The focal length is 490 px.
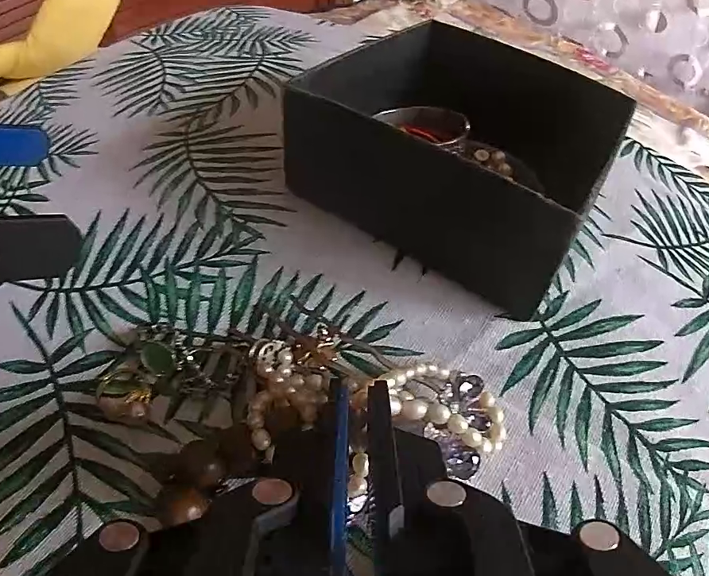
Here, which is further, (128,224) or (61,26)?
(61,26)

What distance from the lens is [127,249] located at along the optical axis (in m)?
0.198

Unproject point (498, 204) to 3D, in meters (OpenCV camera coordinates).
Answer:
(0.048, -0.028, 0.157)

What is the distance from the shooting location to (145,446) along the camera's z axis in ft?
0.468

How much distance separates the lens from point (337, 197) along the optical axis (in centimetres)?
20.7

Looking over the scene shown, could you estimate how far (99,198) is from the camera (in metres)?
0.219

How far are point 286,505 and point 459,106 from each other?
249 mm

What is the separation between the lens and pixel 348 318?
182mm

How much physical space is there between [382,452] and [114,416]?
0.336 feet

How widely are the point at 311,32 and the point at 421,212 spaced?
10.76 inches

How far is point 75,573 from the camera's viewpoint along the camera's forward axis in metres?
0.056

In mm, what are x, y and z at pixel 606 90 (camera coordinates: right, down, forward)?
(129, -100, 211)

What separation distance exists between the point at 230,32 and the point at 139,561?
40.5 centimetres

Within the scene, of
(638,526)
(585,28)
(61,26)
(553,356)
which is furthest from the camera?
(585,28)

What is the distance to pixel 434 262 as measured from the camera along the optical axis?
0.638ft

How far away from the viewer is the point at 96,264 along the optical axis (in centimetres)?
19.1

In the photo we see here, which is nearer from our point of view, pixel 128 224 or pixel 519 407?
pixel 519 407

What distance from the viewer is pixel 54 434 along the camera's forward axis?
0.460 ft

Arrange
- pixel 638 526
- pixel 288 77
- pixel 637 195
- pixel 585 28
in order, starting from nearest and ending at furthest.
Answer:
pixel 638 526 → pixel 637 195 → pixel 288 77 → pixel 585 28

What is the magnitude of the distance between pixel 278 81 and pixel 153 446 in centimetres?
24.9

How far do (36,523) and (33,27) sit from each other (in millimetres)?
593

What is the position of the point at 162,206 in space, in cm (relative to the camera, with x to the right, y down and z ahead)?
(-9.1, -3.8, 21.7)

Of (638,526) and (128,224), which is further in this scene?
(128,224)
